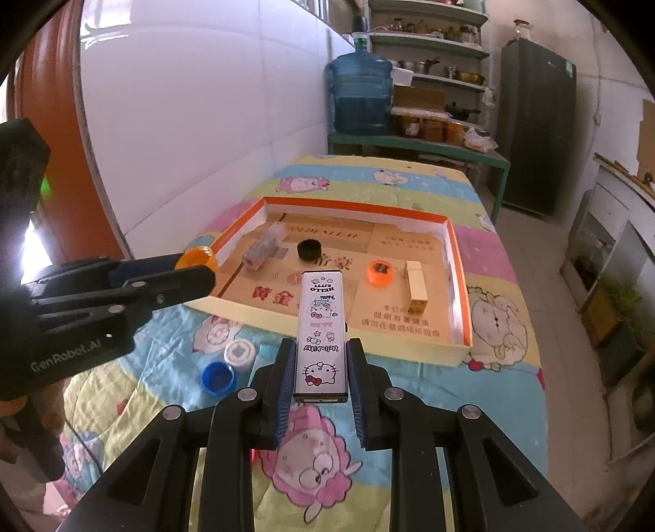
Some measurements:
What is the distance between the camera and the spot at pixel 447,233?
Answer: 32.5 centimetres.
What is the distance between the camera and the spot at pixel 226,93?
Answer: 36.3 centimetres.
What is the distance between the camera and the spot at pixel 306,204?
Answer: 39.1 centimetres.
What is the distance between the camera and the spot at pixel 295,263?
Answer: 30.9 centimetres.
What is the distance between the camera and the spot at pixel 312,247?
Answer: 31.7 centimetres.
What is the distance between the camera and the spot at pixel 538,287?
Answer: 95.4 centimetres.
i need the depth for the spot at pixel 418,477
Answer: 4.3 centimetres.
